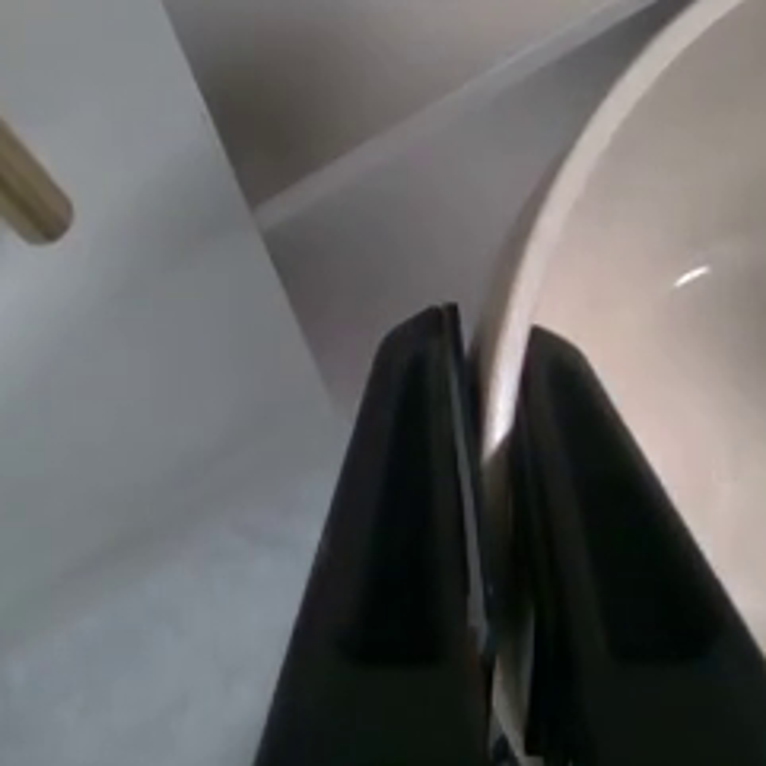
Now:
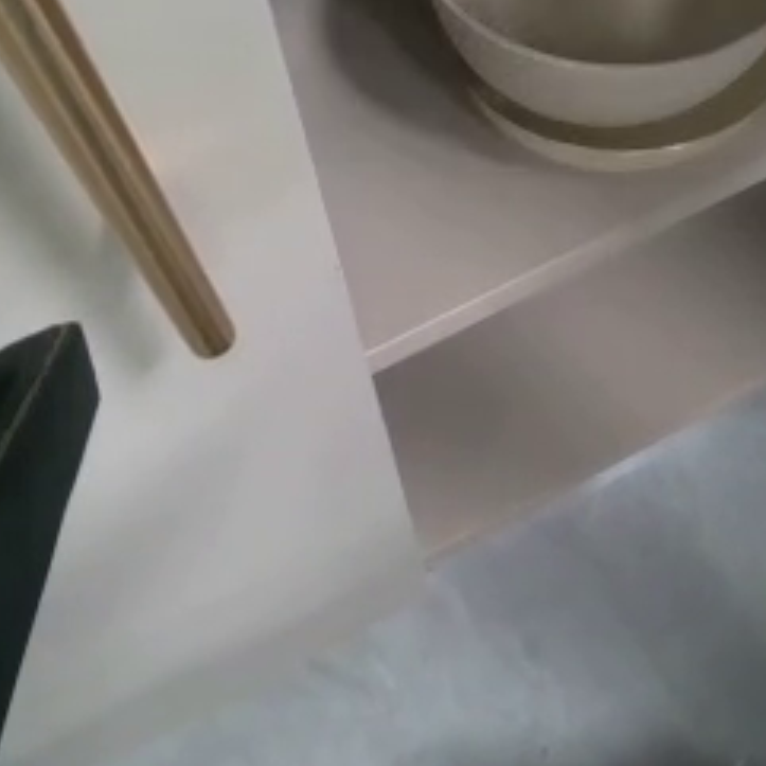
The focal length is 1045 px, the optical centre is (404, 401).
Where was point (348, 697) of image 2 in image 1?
[273, 556]
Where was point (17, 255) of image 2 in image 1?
out of view
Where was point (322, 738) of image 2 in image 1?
[250, 599]
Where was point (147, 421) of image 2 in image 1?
out of view
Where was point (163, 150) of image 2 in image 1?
out of view
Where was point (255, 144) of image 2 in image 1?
out of view
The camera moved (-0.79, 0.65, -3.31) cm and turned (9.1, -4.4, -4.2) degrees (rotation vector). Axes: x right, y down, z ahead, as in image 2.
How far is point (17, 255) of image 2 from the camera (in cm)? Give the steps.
Same point in image 1: out of view, so can't triangulate
Depth: about 21.0 cm
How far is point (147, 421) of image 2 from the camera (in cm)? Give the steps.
Same point in image 1: out of view, so can't triangulate
Depth: about 29.5 cm
